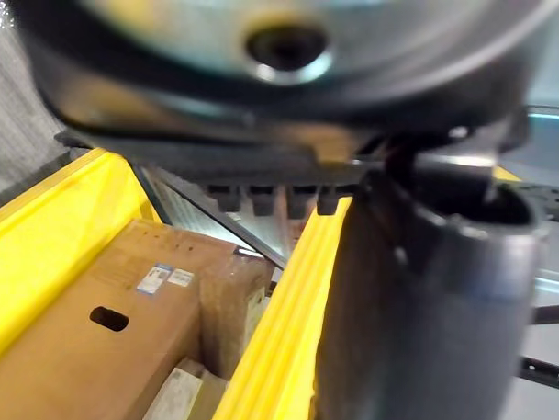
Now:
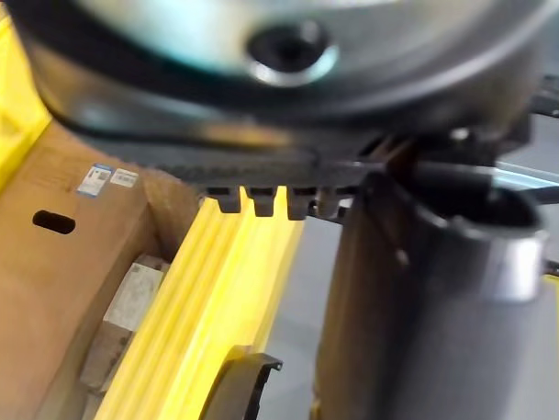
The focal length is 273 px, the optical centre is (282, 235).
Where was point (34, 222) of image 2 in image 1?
[90, 318]
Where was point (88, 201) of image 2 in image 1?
[145, 299]
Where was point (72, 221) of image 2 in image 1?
[126, 319]
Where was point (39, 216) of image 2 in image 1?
[97, 312]
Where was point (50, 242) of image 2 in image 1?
[102, 339]
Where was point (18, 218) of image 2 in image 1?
[77, 313]
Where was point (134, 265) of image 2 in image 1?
[175, 370]
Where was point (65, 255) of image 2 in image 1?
[113, 355]
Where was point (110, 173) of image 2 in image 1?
[169, 272]
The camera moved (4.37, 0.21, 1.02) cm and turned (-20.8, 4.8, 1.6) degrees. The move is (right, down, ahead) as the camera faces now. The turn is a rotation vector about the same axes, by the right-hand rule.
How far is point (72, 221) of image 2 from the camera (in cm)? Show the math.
Same point in image 1: (126, 319)
Lens distortion: small
Without the rotation = (126, 319) rotated by (20.8, -4.8, -1.6) degrees = (103, 224)
Disparity in x = 103 - 72 = 31 px
Pixels from centre = 103 - 282 = -179 px
Depth = (focal length × move right - pixels from centre × move ahead) / disparity = (273 × 4.37 - (-179) × 1.02) / 31 = (1193.01 - (-182.58)) / 31 = 1375.59 / 31 = 44.4 cm
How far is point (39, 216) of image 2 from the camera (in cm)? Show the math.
Same point in image 1: (97, 312)
Lens distortion: small
Without the rotation = (97, 312) rotated by (20.8, -4.8, -1.6) degrees = (71, 218)
Disparity in x = 71 - 39 = 32 px
Pixels from centre = 71 - 282 = -211 px
Depth = (focal length × move right - pixels from centre × move ahead) / disparity = (273 × 4.37 - (-211) × 1.02) / 32 = (1193.01 - (-215.22)) / 32 = 1408.23 / 32 = 44.0 cm
